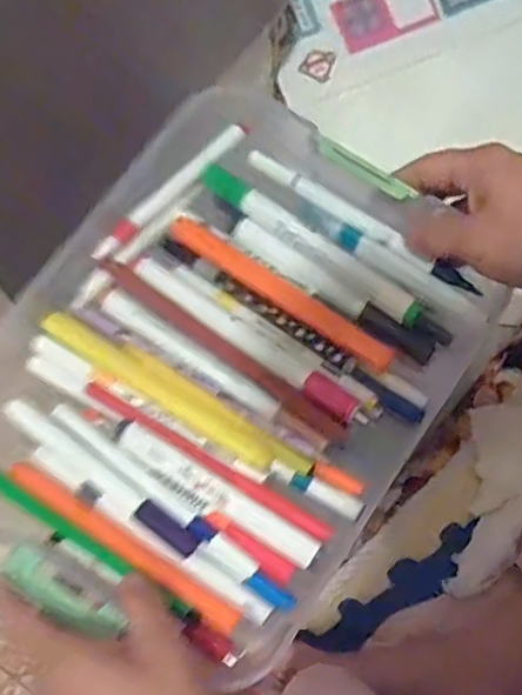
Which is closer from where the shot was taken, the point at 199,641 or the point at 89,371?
the point at 199,641

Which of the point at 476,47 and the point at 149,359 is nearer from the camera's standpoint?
the point at 149,359

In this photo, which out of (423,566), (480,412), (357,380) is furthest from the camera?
(480,412)

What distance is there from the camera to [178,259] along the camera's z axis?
0.426m

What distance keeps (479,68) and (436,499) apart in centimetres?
39.6

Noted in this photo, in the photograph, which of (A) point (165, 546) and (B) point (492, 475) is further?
(B) point (492, 475)

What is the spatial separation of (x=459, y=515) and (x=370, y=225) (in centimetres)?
18.7

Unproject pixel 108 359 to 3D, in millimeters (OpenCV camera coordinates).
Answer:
(-80, 13, 399)

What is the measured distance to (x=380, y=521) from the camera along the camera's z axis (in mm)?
449

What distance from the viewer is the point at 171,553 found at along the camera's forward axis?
0.350 m

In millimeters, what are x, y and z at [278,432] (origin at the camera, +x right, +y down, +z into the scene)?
(10, 49, 372)

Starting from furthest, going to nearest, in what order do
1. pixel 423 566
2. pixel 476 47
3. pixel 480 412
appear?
1. pixel 476 47
2. pixel 480 412
3. pixel 423 566

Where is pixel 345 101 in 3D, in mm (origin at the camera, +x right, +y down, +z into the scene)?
(79, -194, 648)

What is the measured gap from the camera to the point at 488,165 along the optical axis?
1.169 ft

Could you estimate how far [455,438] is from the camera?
0.463 meters

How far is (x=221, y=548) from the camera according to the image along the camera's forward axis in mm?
349

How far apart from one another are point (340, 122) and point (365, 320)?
30.6cm

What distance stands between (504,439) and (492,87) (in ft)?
1.114

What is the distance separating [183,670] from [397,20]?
570mm

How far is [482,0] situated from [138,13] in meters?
0.297

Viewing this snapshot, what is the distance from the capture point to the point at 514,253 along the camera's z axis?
34.2 cm

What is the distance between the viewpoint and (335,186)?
436 millimetres

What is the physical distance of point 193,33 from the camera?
0.566 metres
